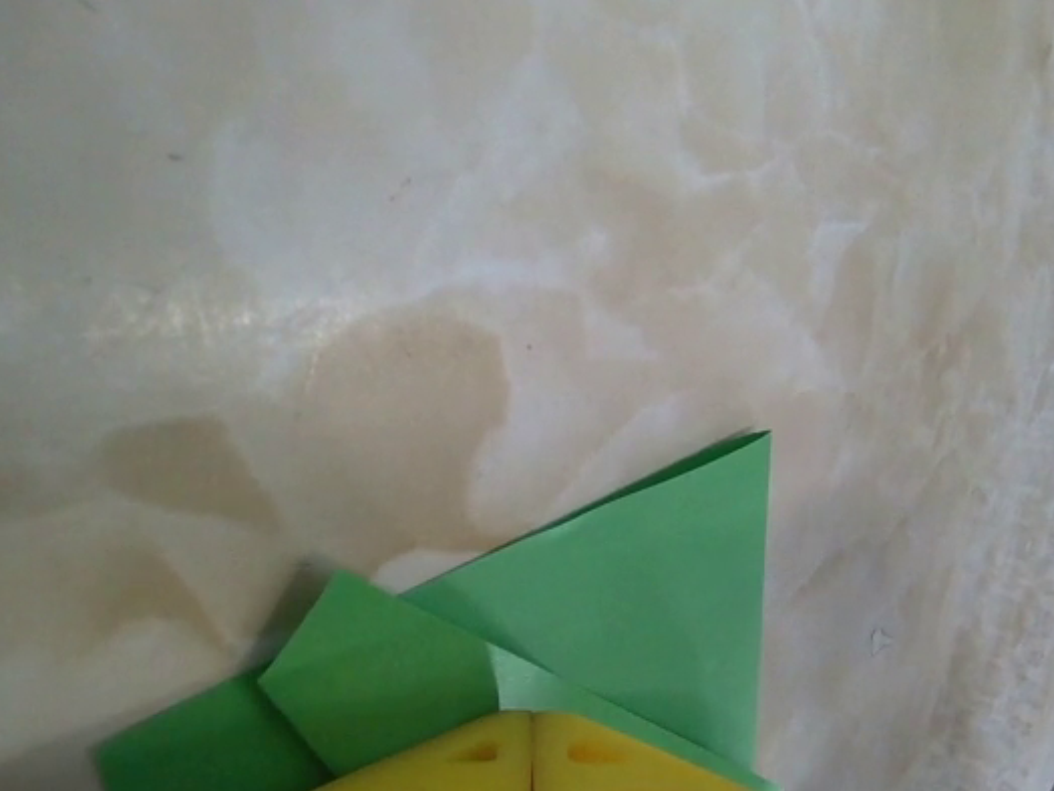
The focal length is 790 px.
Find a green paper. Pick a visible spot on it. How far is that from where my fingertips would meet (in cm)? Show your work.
Where the fingertips would meet: at (532, 752), depth ≈ 9.4 cm
Green paper: at (375, 677), depth ≈ 7.7 cm
Forward = object depth - fingertip depth = 7.7 - 9.4 = -1.7 cm
Right of the fingertips ≈ -1.5 cm
Down from the fingertips ≈ -1.4 cm
Straight-line distance = sqrt(forward^2 + right^2 + down^2) = sqrt((-1.7)^2 + (-1.5)^2 + (-1.4)^2) = 2.7 cm
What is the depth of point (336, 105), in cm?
6.4
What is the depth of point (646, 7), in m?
0.088
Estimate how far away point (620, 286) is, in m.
0.094
